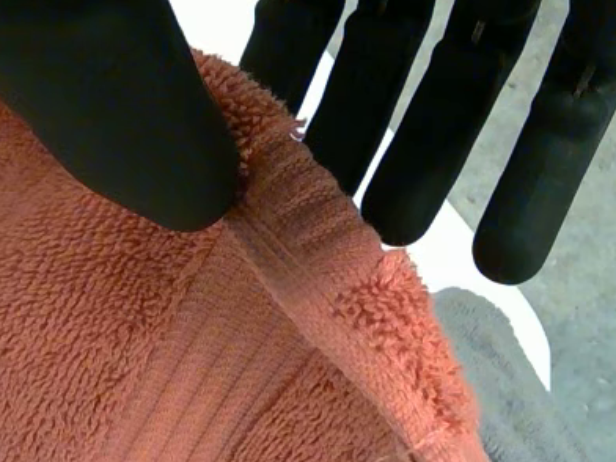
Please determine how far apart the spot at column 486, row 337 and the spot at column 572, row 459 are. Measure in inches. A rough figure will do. 3 inches
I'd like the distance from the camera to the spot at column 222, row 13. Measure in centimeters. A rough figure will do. 49 centimeters
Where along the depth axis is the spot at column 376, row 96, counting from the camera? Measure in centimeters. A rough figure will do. 13 centimeters
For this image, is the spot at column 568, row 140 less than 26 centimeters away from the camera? Yep
